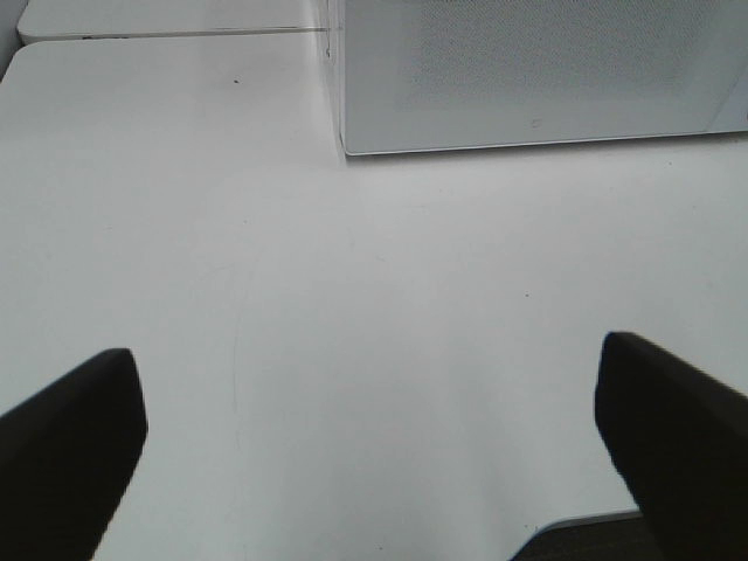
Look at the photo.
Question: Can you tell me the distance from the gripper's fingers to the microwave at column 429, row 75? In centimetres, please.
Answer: 39.8 centimetres, roughly.

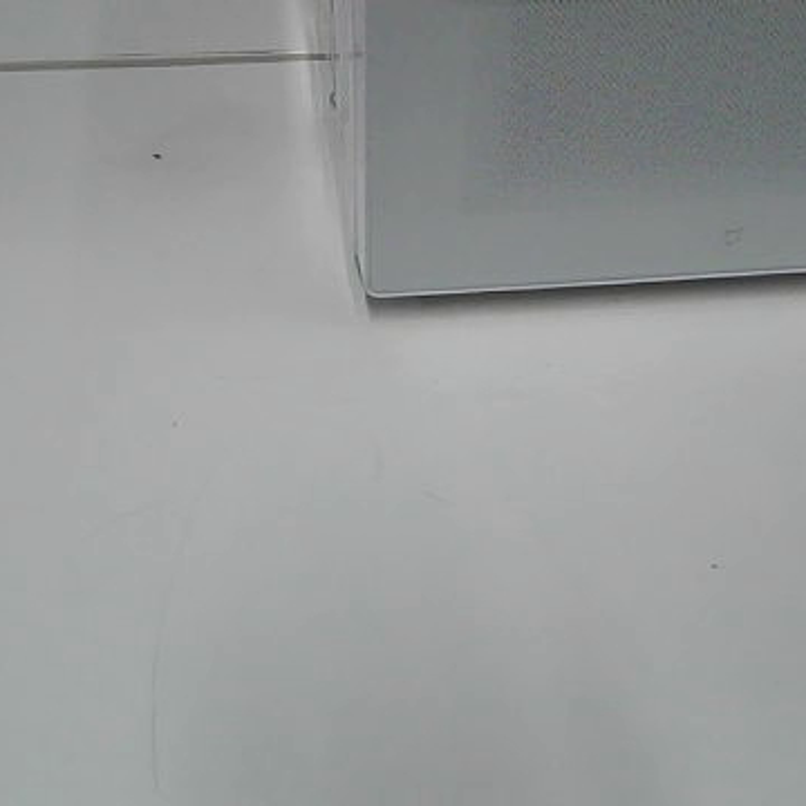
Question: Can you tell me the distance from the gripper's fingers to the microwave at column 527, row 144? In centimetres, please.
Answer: 40.1 centimetres, roughly.

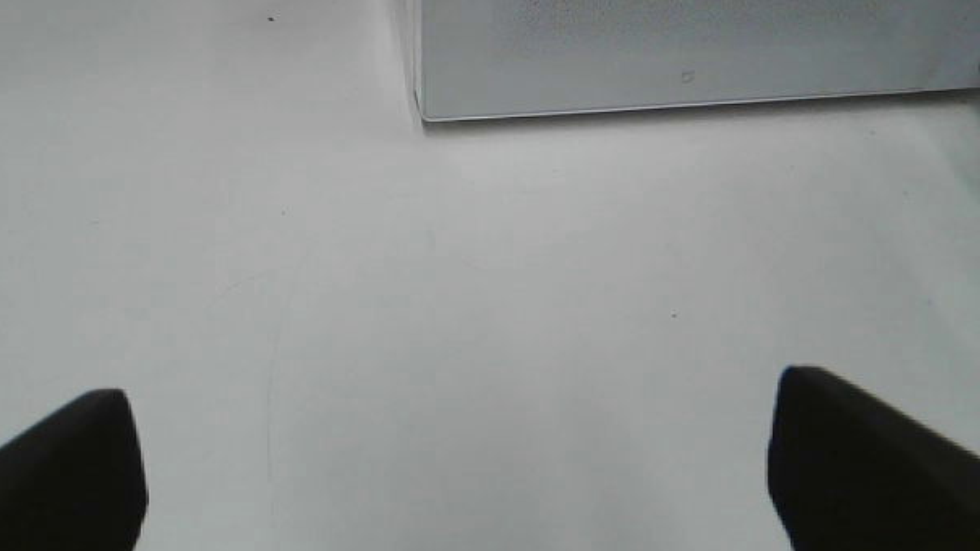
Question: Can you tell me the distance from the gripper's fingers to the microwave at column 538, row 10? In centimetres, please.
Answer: 39.8 centimetres, roughly.

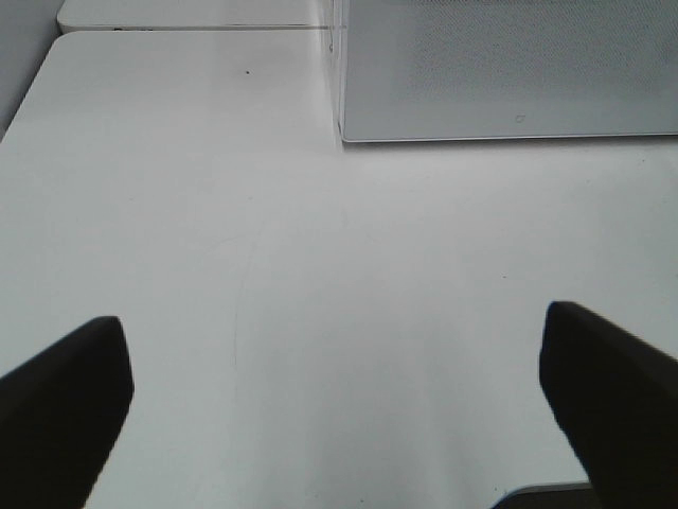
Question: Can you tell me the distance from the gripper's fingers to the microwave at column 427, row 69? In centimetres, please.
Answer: 39.9 centimetres, roughly.

